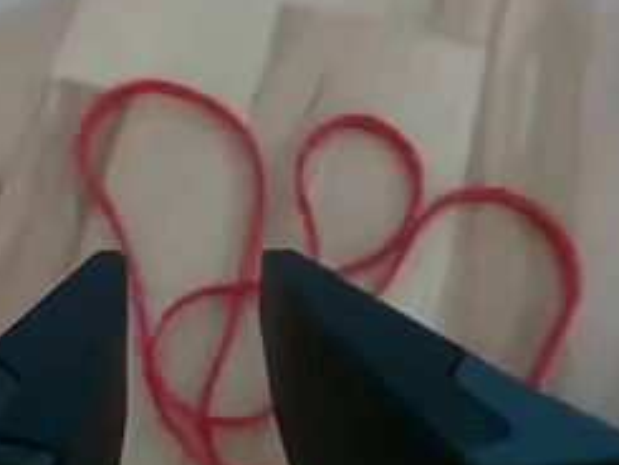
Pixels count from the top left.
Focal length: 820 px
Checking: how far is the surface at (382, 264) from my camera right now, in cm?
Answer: 16.5 cm, roughly.
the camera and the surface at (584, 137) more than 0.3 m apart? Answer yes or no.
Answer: No
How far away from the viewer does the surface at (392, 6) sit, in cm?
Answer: Estimated at 18.3 cm.
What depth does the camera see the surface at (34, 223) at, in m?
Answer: About 0.158 m from the camera.
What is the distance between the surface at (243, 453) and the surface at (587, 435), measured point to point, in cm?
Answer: 9.2 cm
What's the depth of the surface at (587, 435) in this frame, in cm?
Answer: 6.8 cm, roughly.
